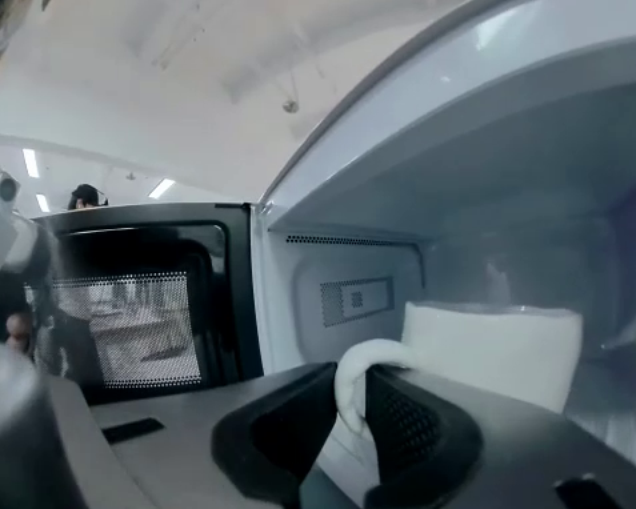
Find the depth of the point at 335,120. (Unit: m)
0.091 metres

Estimate the camera's range to the point at 182,339. (Unit: m)
0.177 metres

Guess how far the point at 406,445 is from the lens. (Unit: m)
0.058 metres

how far the point at 182,339 from the point at 219,145
(Unit: m)
3.231 metres

Work out how far the point at 350,424 is from the camera's viewpoint. (Unit: m)
0.087 metres

